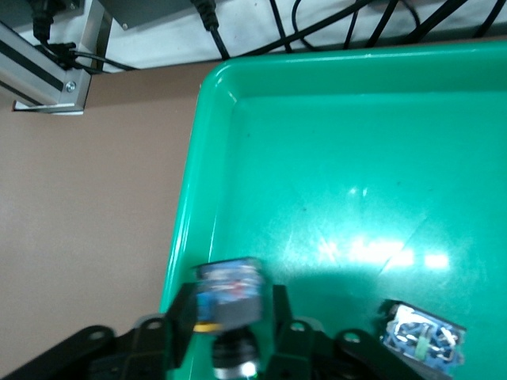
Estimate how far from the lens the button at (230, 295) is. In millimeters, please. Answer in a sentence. It's about 176 mm away.
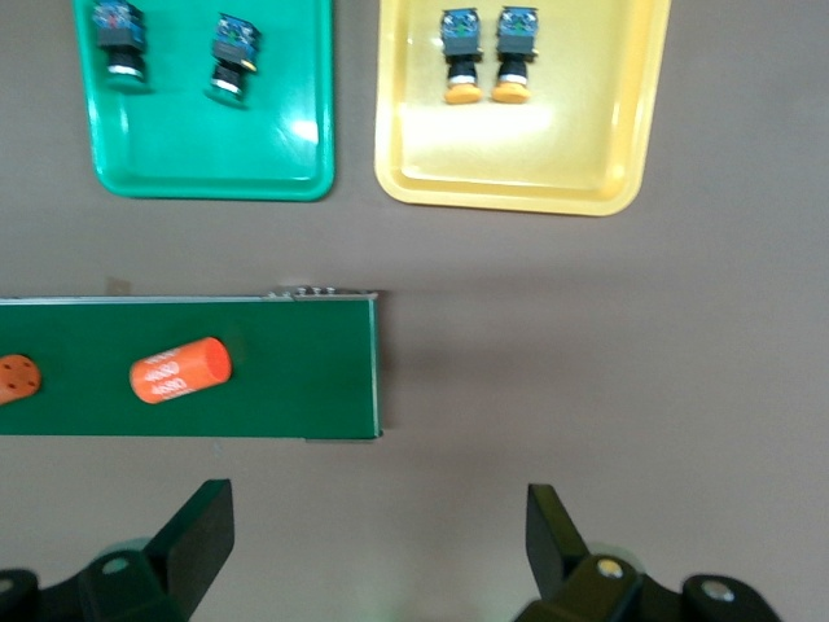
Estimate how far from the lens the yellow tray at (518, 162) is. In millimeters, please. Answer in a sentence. It's about 524 mm away.
